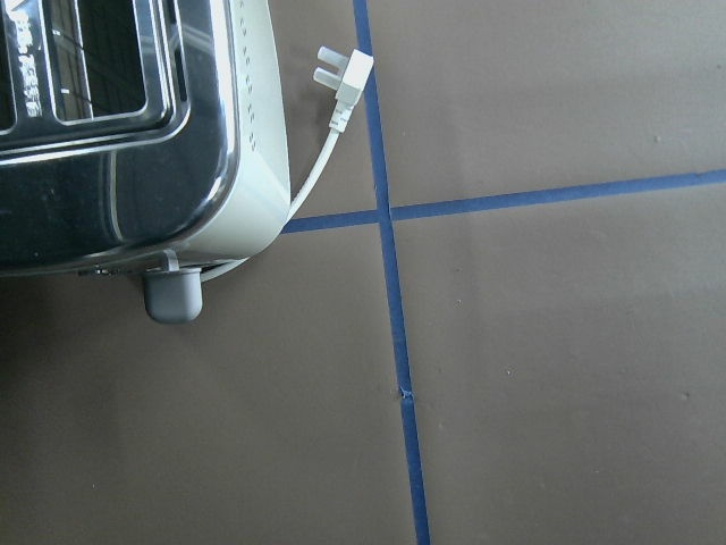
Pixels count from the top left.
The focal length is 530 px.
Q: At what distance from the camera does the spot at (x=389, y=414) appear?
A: ~38.7 cm
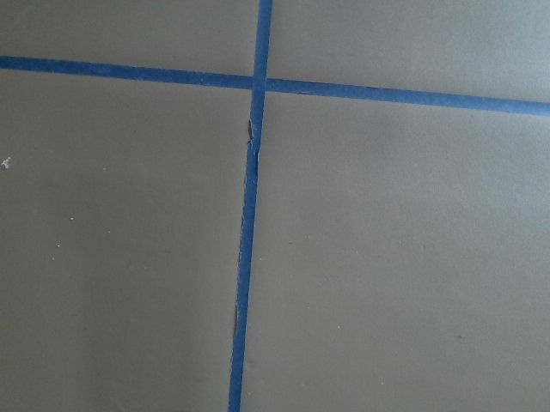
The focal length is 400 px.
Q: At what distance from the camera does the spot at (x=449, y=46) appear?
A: ~31.1 cm
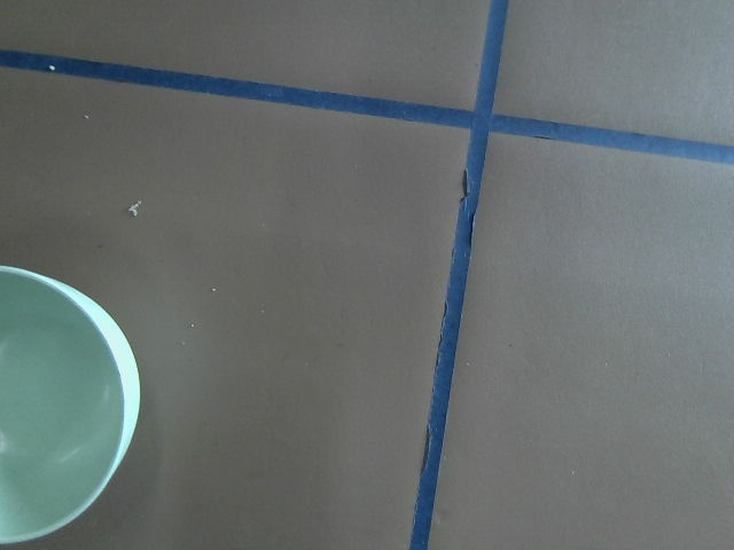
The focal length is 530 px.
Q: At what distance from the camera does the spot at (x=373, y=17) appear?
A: ~30.0 cm
